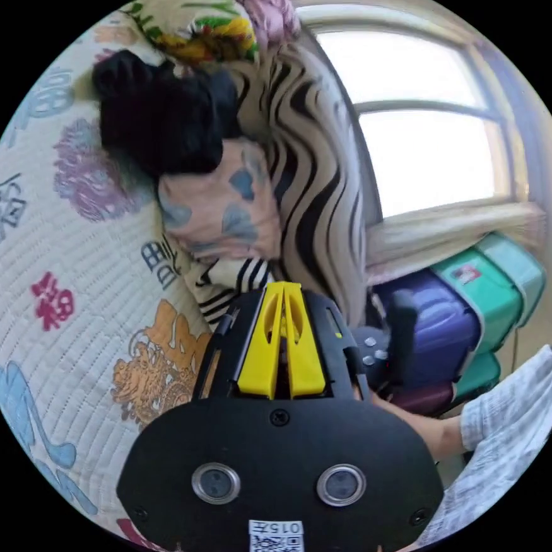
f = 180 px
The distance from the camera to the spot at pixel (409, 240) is 745 mm.
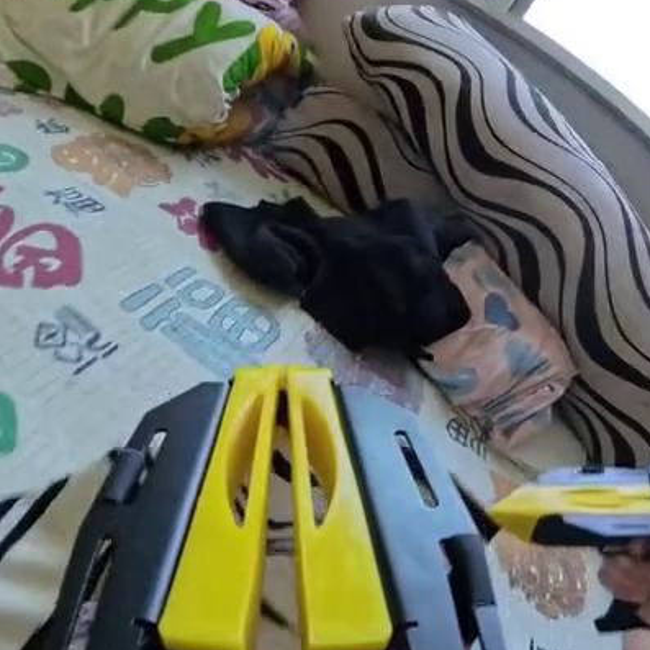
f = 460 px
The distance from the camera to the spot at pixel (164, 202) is 654 mm.
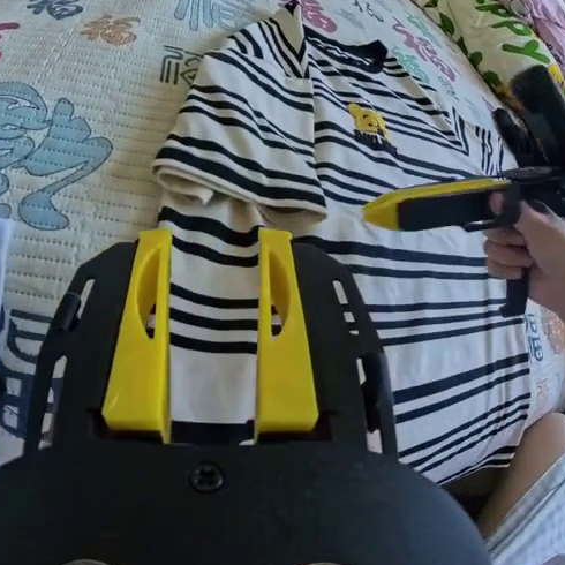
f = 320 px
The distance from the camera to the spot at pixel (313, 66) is 429 mm.
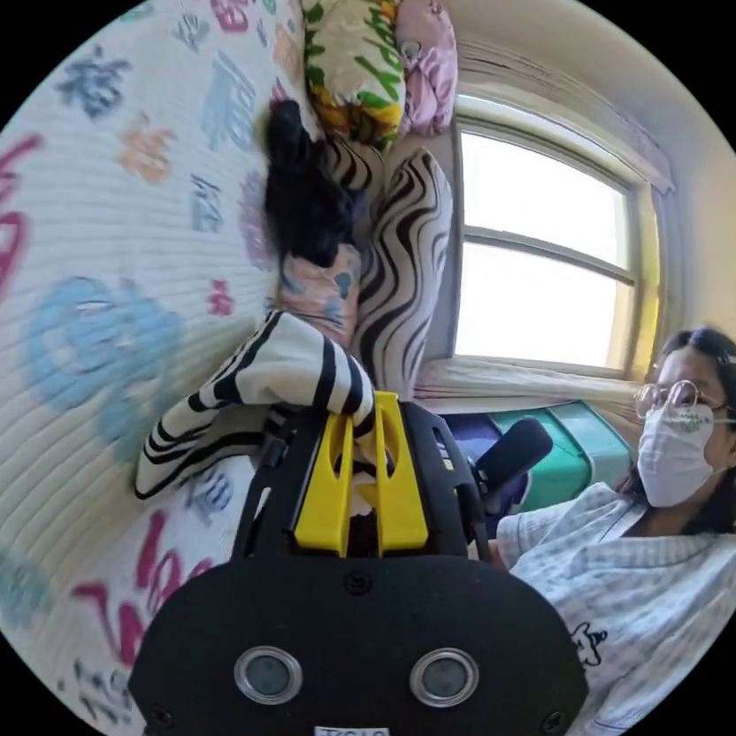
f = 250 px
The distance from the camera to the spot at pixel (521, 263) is 1320 mm.
